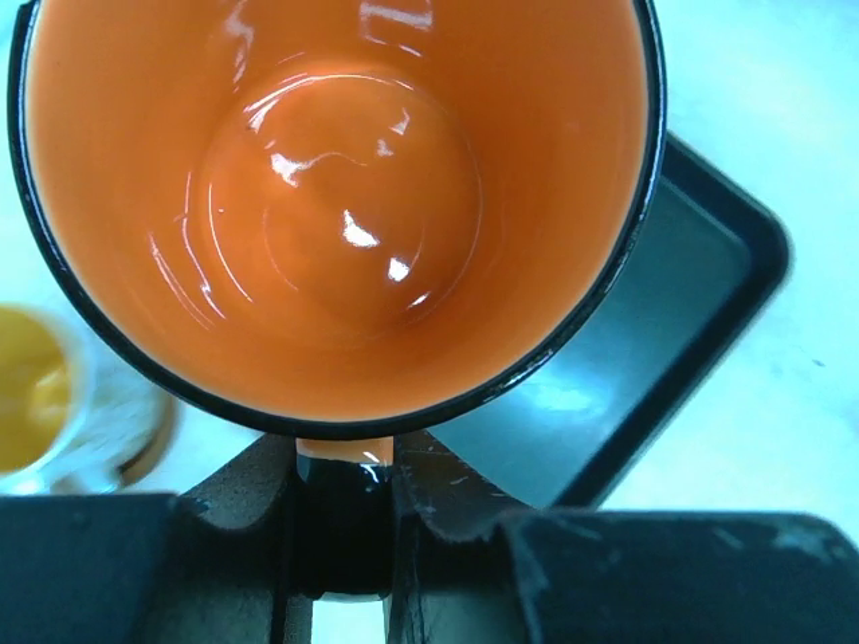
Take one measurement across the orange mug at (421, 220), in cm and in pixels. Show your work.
Actual span ≈ 8.9 cm
Edge pixels: (28, 220), (640, 220)
Span in the image = 640 − 28 = 612 px
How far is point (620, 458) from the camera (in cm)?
36.7
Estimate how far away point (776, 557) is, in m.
0.03
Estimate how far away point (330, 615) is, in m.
0.36
